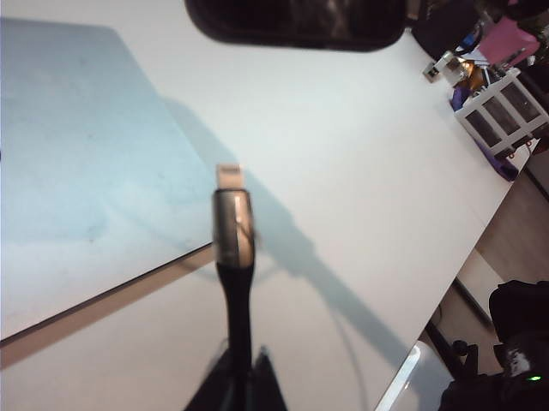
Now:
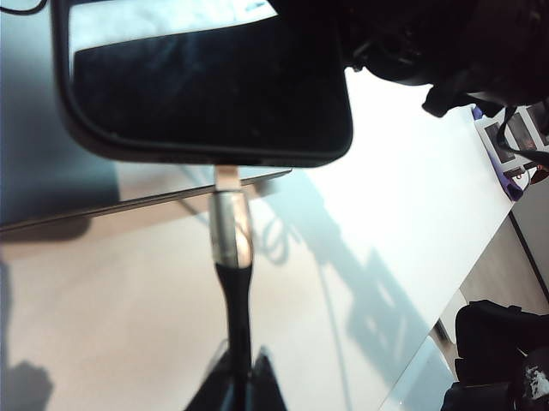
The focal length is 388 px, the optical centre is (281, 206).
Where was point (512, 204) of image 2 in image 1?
[511, 182]
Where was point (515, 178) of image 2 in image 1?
[508, 158]
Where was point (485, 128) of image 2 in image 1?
[467, 117]
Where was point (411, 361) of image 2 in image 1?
[399, 372]
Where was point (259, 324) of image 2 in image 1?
hidden
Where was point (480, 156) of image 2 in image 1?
[466, 146]
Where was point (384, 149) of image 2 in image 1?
[349, 173]
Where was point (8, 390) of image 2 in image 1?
out of view
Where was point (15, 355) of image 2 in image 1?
out of view
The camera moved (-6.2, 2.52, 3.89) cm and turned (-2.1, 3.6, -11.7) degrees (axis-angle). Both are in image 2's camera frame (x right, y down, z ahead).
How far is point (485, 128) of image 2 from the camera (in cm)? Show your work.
In image 1: (467, 117)
Lens distortion: small
Without the rotation = (467, 117) rotated by (2.1, -3.6, 11.7) degrees = (454, 141)
Parallax in x = 454 - 485 = -31 px
Pixels from centre = 454 - 281 = 173 px
Depth = (focal length × move right - pixels from centre × move ahead) / parallax = (388 × (-6.2) - 173 × 3.89) / (-31) = (-2405.6 - 672.97) / (-31) = -3078.57 / (-31) = 99.3 cm
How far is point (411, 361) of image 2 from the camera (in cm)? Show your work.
In image 1: (399, 372)
Lens distortion: small
Without the rotation = (399, 372) rotated by (2.1, -3.6, 11.7) degrees = (338, 371)
Parallax in x = 338 - 411 = -73 px
Pixels from centre = 338 - 281 = 57 px
Depth = (focal length × move right - pixels from centre × move ahead) / parallax = (388 × (-6.2) - 57 × 3.89) / (-73) = (-2405.6 - 221.73) / (-73) = -2627.33 / (-73) = 36.0 cm
